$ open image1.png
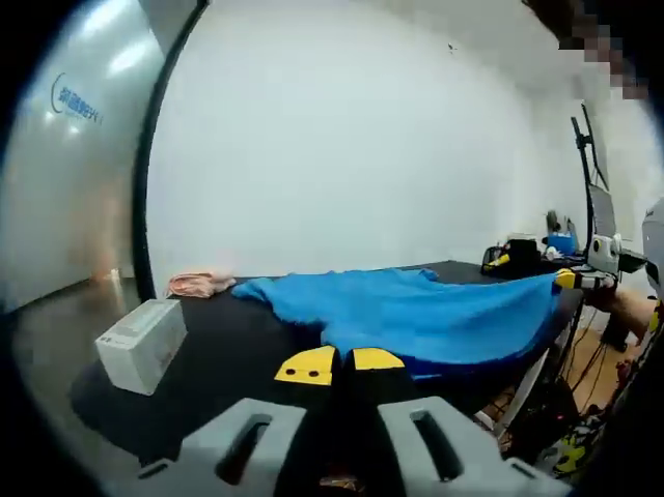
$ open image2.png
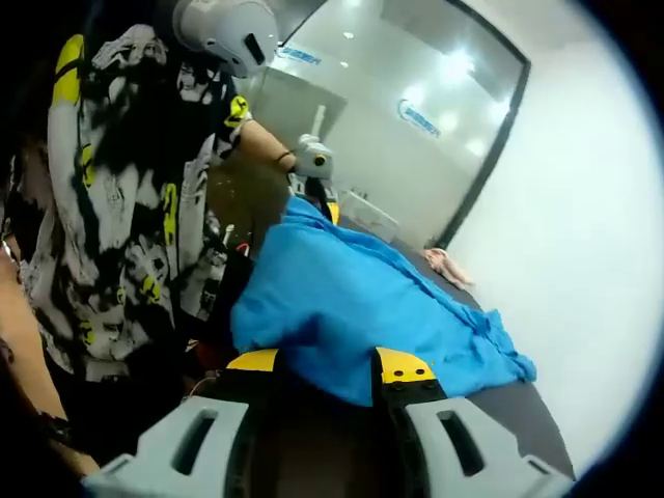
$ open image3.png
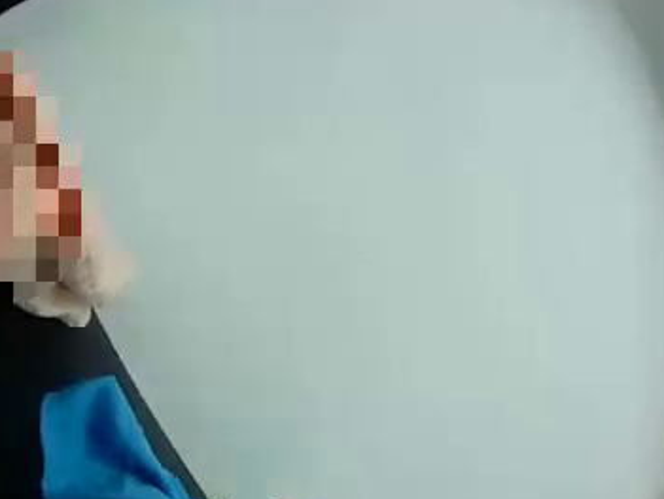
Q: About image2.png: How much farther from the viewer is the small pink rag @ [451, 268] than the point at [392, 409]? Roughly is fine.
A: approximately 59 cm
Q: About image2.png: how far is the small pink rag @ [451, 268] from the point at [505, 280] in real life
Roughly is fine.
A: approximately 23 cm
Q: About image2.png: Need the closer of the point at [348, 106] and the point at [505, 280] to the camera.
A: the point at [505, 280]
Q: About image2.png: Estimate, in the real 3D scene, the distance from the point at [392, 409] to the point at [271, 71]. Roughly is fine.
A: approximately 117 cm
